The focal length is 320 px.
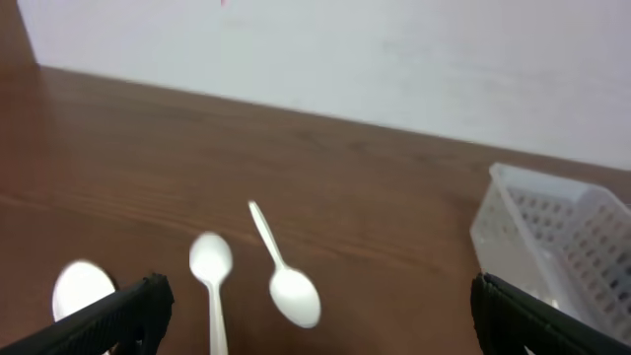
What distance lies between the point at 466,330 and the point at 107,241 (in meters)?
0.33

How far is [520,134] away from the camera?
0.60 metres

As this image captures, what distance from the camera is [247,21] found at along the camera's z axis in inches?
20.88

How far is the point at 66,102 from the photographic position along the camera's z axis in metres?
0.50

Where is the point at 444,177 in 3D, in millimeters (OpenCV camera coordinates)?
(194, 0, 492)

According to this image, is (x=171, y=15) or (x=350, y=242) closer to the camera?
(x=350, y=242)

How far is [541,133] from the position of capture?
601 mm

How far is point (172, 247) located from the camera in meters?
0.30

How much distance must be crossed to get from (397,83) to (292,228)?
1.168 ft

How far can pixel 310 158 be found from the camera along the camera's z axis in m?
0.47

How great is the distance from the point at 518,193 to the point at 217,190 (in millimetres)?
341

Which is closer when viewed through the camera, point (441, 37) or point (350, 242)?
point (350, 242)

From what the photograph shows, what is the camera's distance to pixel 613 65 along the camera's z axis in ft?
1.73

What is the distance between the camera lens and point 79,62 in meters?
0.59

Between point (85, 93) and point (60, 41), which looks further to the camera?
point (60, 41)

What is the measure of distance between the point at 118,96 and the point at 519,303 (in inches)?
24.81

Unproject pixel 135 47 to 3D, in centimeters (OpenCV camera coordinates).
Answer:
(-32.6, -23.3, 56.7)
